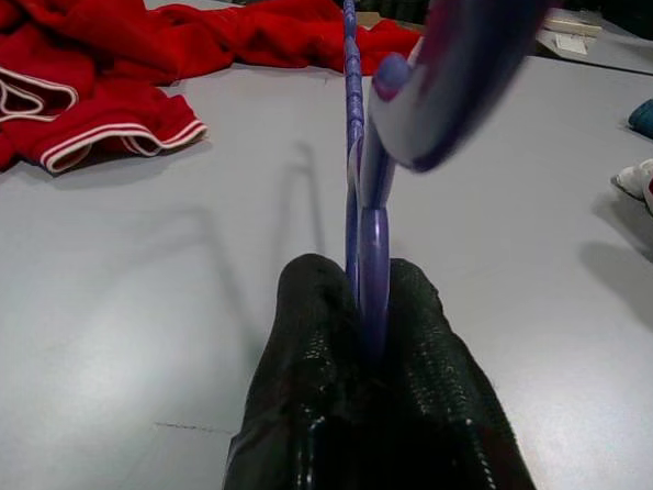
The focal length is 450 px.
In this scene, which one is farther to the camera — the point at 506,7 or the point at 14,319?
the point at 14,319

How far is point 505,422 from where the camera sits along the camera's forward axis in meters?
0.061

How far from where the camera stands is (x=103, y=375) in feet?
0.532

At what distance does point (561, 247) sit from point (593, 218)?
0.062 meters

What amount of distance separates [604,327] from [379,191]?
0.214m

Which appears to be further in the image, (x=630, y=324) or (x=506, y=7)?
(x=630, y=324)

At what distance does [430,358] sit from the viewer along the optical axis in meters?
0.063

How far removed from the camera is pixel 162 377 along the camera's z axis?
0.543 feet

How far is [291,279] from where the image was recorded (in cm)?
7.9

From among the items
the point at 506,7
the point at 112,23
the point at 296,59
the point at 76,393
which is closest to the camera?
the point at 506,7

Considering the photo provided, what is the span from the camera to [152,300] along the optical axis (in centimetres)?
19.4

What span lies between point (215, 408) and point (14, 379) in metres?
0.071

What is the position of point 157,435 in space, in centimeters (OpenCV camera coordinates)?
(-5.7, 6.4, 14.9)

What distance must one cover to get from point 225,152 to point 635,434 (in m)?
0.275

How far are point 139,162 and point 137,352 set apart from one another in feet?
0.502

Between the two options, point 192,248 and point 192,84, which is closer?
point 192,248

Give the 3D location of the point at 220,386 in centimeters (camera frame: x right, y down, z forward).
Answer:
(-4.0, 5.3, 16.7)

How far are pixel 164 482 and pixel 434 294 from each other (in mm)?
114

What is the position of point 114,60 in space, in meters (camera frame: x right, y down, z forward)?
(-0.171, -0.149, 0.352)

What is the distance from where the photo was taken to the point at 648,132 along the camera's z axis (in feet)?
1.594

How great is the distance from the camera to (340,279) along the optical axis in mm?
78

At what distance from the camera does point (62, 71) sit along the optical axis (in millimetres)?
312

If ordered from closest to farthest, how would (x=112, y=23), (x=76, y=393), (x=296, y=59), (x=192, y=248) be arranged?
1. (x=76, y=393)
2. (x=192, y=248)
3. (x=112, y=23)
4. (x=296, y=59)
